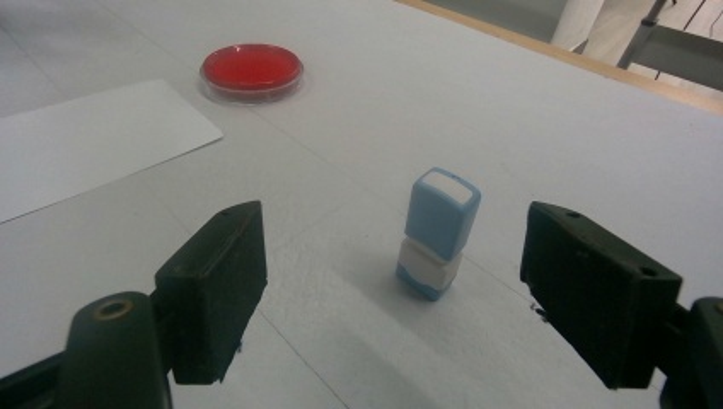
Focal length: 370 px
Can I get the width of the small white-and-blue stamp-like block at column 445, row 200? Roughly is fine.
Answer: 25 mm.
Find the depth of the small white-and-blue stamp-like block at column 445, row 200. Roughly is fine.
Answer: 134 mm.
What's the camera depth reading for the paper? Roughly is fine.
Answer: 231 mm.
